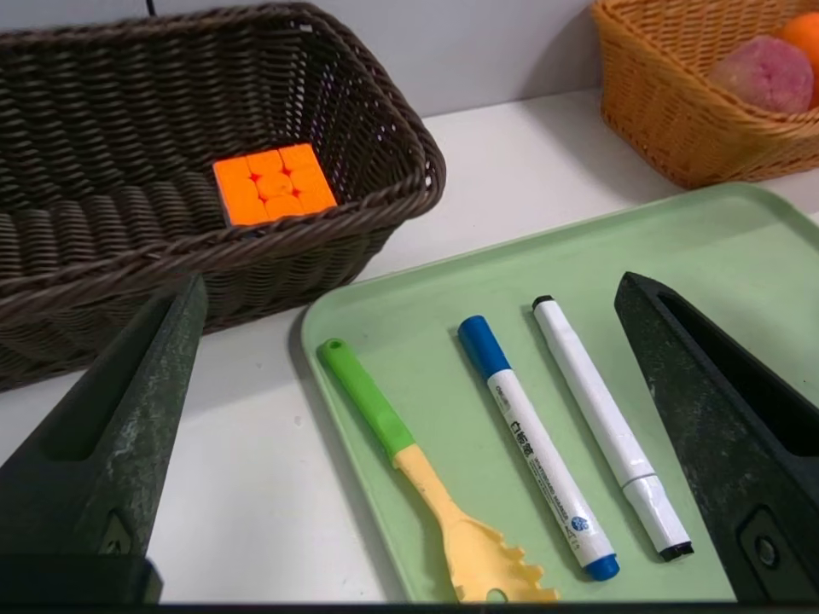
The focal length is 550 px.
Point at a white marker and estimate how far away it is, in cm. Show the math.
Pixel: (634, 472)
Edges: (535, 300), (680, 555)
Apparent span = √((680 - 535)² + (555 - 300)²) = 293 px
Real span ≈ 14.6 cm
Depth = focal length · real span / apparent span = 550 · 14.6 / 293 = 27.4 cm
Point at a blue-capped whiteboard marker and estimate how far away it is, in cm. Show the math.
Pixel: (589, 542)
Edges: (464, 320), (609, 578)
Apparent span = √((609 - 464)² + (578 - 320)²) = 296 px
Real span ≈ 14.1 cm
Depth = focal length · real span / apparent span = 550 · 14.1 / 296 = 26.2 cm
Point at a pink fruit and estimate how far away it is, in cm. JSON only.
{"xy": [763, 73], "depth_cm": 40.4}
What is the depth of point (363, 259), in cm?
30.7
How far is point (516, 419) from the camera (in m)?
0.277
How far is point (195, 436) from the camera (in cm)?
27.9
